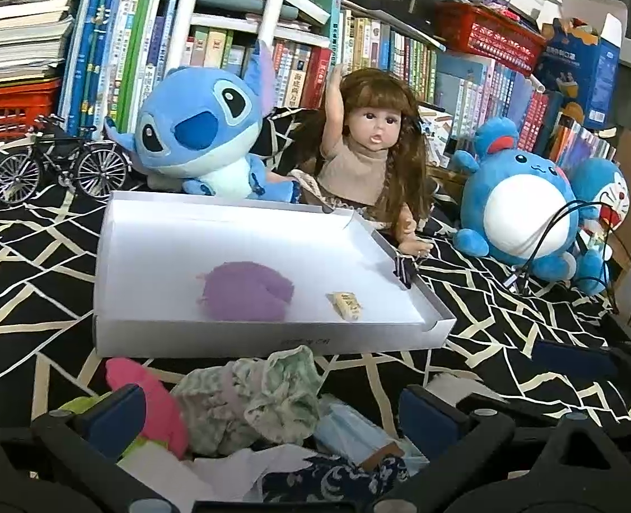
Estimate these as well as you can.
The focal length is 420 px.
For the surface at (x=173, y=423) versus the surface at (x=35, y=74), the deeper object is the surface at (x=35, y=74).
Looking at the surface at (x=439, y=355) and the surface at (x=496, y=248), the one further back is the surface at (x=496, y=248).
The estimated distance from the surface at (x=439, y=355) to the surface at (x=35, y=74) is 0.51 metres.
The surface at (x=209, y=477) lies at a distance from the surface at (x=26, y=203) of about 0.41 metres.
